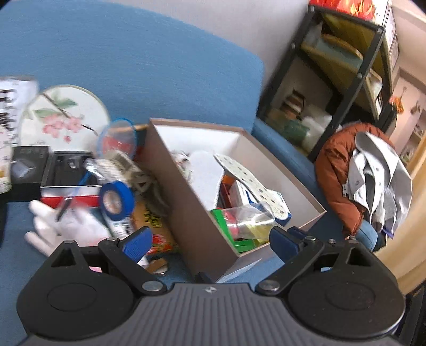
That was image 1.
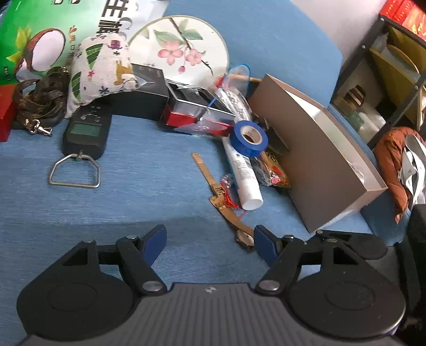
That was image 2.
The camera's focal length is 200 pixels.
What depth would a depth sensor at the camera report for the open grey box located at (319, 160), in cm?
26.6
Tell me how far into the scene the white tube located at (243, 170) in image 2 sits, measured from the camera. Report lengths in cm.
25.6
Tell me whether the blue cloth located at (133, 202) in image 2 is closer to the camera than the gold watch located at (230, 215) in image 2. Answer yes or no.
Yes.
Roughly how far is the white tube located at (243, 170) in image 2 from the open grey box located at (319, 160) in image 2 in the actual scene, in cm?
12.4
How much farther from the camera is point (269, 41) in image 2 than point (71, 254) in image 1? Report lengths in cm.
26.9
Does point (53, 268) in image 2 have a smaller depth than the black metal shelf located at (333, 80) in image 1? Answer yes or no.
Yes.
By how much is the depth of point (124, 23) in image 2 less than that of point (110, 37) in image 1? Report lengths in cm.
4.4
